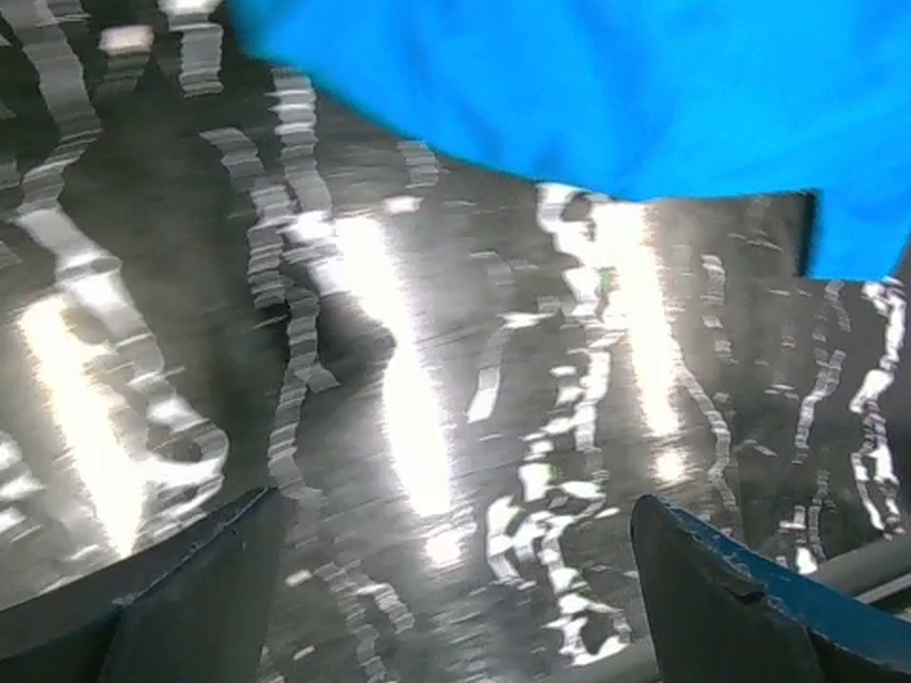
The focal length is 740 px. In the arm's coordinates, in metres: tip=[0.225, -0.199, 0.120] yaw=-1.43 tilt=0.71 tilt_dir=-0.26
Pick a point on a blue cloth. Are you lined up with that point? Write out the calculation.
Blue cloth: pixel (623, 78)
Where the gripper would land if lowered straight down: (358, 410)
Gap right in the image: about 0.079 m
Gap up in the image: about 0.106 m
Image right, in the arm's axes = (cos(yaw), sin(yaw)) = (cos(-1.43), sin(-1.43)) = (0.140, -0.990)
Image up, in the arm's axes = (-sin(yaw), cos(yaw)) = (0.990, 0.140)
Move = gap right * image right + gap up * image up = 0.079 * (0.140, -0.990) + 0.106 * (0.990, 0.140) = (0.116, -0.063) m
Target = tip + move = (0.225, -0.199) + (0.116, -0.063) = (0.341, -0.262) m
Distance to move = sqrt(0.116^2 + (-0.063)^2) = 0.132 m
Lined up (within 0.02 m)? 0.132 >= 0.02, so no
